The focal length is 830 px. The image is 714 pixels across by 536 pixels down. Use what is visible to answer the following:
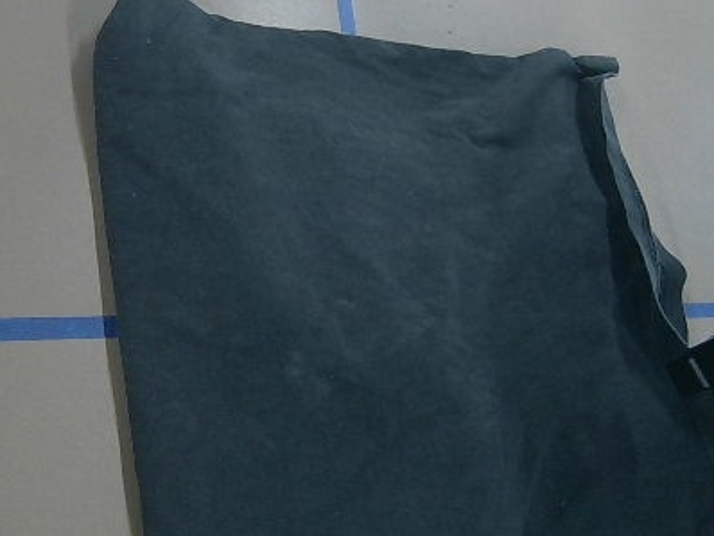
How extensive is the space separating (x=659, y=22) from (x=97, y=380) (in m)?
0.50

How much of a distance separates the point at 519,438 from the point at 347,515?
0.352 ft

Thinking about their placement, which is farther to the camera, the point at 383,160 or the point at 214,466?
the point at 383,160

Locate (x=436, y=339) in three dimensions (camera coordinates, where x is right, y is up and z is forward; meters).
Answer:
(0.041, -0.037, 0.428)

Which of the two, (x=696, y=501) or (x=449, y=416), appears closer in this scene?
(x=449, y=416)

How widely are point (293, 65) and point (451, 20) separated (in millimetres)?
131

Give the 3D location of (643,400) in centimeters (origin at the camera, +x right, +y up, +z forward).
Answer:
(17.1, -7.9, 49.8)

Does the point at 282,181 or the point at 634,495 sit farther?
the point at 634,495

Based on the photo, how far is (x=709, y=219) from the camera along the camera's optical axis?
1.950ft

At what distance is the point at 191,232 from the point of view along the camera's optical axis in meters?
0.39

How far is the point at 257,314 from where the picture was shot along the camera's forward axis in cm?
39.0

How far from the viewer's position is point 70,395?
356mm

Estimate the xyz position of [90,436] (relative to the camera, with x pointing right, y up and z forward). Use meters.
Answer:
(-0.113, -0.071, 0.355)

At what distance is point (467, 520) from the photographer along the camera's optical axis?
0.41m

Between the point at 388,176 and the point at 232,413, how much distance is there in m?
0.16

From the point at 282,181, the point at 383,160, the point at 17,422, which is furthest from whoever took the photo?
the point at 383,160

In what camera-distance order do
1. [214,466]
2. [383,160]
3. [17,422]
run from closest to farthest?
[17,422] < [214,466] < [383,160]

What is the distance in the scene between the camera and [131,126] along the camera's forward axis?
1.289ft

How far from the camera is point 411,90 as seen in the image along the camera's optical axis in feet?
1.63

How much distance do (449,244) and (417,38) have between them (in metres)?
0.14

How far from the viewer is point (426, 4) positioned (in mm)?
529

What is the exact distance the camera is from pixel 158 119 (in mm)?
397

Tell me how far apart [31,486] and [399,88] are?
0.961ft
